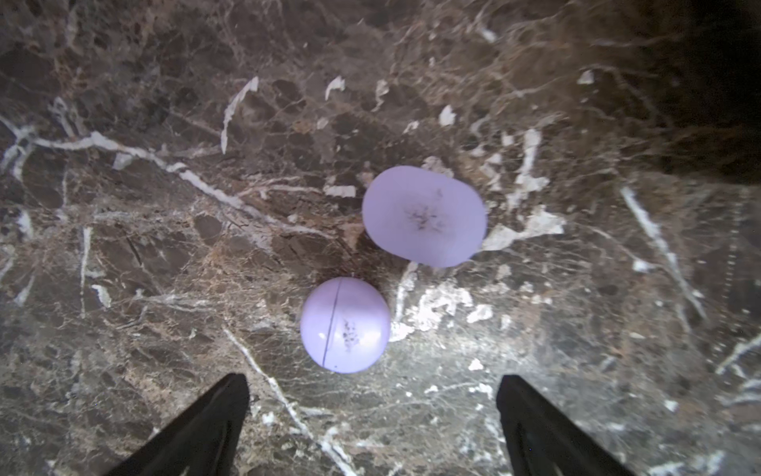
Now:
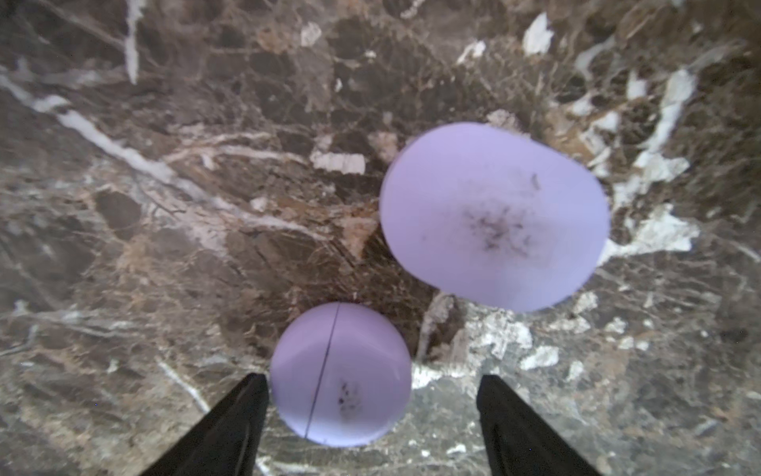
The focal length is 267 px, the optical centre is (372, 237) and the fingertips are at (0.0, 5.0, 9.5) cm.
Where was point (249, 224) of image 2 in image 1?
[286, 231]
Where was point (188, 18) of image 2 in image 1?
[256, 118]
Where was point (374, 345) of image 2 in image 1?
[363, 299]
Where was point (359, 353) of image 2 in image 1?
[354, 304]
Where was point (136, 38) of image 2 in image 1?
[227, 130]
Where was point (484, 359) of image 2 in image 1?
[441, 316]
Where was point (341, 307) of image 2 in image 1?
[343, 279]
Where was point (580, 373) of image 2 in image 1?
[509, 323]
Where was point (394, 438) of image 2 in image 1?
[385, 382]
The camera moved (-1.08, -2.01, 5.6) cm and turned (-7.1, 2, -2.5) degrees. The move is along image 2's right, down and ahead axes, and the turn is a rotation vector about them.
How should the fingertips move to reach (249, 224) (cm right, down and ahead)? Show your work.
In image 1: (286, 231)
Lens distortion: small
With the camera's turn undone = (286, 231) rotated by (7.1, -2, 2.5) degrees = (276, 193)
Parallax in y = 193 − 224 = -31 px
Pixels from centre = 193 − 237 = -44 px
Depth = (focal length × move down − pixels from centre × move ahead) ÷ parallax = (267 × (-2.01) − (-44) × 5.6) ÷ (-31) = (-536.67 − (-246.4)) ÷ (-31) = -290.27 ÷ (-31) = 9.4 cm
Right of the camera = (x − centre x) × depth ÷ focal length = (249 − 372) × 9.4 ÷ 267 = -4.3 cm
Down from the camera = (y − centre y) × depth ÷ focal length = (224 − 237) × 9.4 ÷ 267 = -0.5 cm
Offset = (right, down, depth) − fingertips = (-4.3, -0.5, 9.4) − (0.0, 5.0, 9.5) = (-4.3, -5.5, -0.1) cm
Between the fingers? no
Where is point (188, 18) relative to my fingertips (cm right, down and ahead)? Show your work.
In image 1: (256, 118)
Lens distortion: small
With the camera's turn undone = (256, 118) rotated by (7.1, -2, 2.5) degrees = (243, 68)
Parallax in x = 243 − 188 = 55 px
Pixels from centre = 243 − 372 = -129 px
Depth = (focal length × move right − pixels from centre × move ahead) ÷ parallax = (267 × (-1.08) − (-129) × 5.6) ÷ 55 = (-288.36 − (-722.4)) ÷ 55 = 434.04 ÷ 55 = 7.9 cm
Right of the camera ≈ -5.4 cm
Down from the camera ≈ -6.1 cm
Offset = (right, down, depth) − fingertips = (-5.4, -6.1, 7.9) − (0.0, 5.0, 9.5) = (-5.4, -11.1, -1.6) cm
Between the fingers? no
